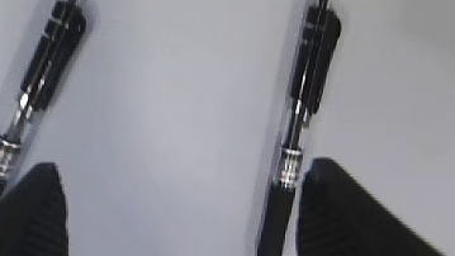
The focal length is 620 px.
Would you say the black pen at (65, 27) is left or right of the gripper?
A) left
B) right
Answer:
A) left
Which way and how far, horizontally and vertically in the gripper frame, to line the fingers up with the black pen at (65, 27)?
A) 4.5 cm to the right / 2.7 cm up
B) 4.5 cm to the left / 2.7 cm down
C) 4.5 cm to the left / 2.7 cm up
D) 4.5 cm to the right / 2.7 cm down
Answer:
B) 4.5 cm to the left / 2.7 cm down
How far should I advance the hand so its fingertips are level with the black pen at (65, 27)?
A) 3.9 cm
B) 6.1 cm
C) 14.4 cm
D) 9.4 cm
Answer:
C) 14.4 cm
